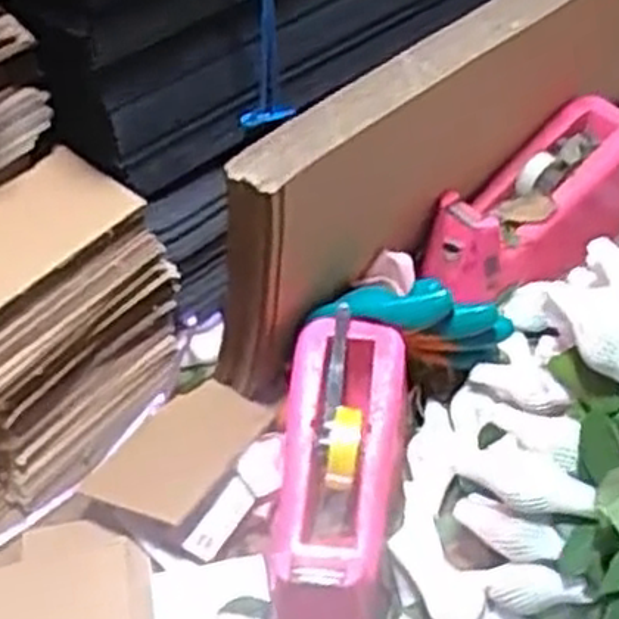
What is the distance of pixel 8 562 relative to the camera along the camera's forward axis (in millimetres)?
638

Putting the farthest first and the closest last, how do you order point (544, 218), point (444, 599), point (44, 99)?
point (544, 218) > point (44, 99) > point (444, 599)

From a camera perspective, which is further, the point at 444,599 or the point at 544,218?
the point at 544,218

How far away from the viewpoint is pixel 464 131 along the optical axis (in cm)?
66.0

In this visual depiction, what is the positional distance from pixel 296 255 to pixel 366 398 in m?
0.096

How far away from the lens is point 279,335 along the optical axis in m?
0.631

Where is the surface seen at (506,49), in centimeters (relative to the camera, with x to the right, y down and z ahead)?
(12.5, -16.4, 62.7)

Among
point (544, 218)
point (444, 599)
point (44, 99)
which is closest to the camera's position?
point (444, 599)

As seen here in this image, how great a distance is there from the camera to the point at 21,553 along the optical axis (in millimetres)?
639

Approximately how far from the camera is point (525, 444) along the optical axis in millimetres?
564

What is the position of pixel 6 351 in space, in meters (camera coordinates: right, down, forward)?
(-0.178, 0.025, 0.592)

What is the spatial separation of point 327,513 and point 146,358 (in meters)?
0.170

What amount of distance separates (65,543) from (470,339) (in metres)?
0.297

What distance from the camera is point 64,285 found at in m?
0.604

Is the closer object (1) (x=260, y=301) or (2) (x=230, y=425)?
(1) (x=260, y=301)

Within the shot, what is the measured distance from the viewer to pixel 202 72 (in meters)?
0.617

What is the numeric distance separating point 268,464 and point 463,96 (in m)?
0.273

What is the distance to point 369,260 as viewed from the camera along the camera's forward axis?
0.665 metres

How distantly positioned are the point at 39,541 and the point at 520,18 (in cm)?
46.2

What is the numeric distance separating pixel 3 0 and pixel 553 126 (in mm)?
398

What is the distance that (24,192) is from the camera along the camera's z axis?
640mm

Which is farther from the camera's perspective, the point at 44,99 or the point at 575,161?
the point at 575,161

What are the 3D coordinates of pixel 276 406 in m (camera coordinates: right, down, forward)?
(-0.023, 0.067, 0.680)
